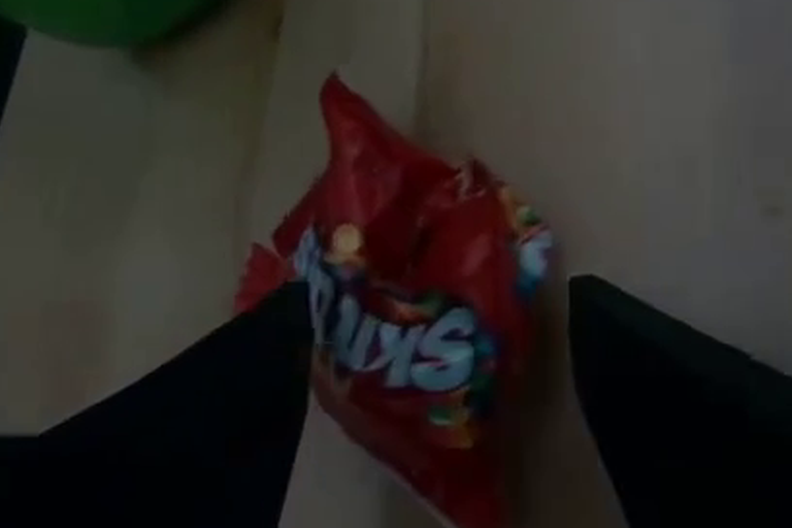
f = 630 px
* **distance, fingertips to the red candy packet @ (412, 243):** 0.015 m
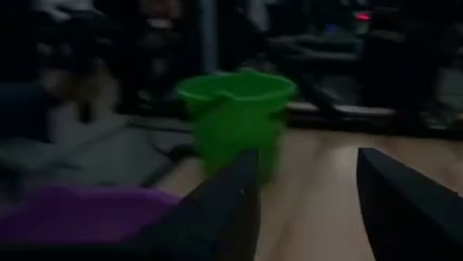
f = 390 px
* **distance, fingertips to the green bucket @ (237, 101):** 0.369 m
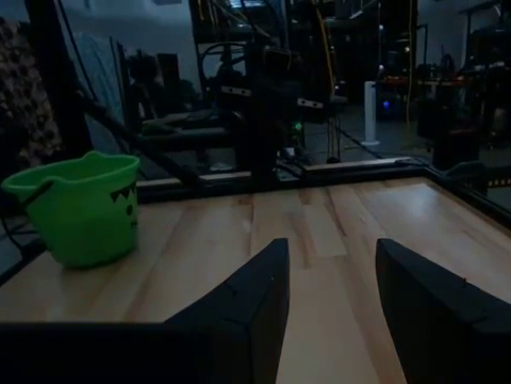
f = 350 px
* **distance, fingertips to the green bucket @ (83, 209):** 0.440 m
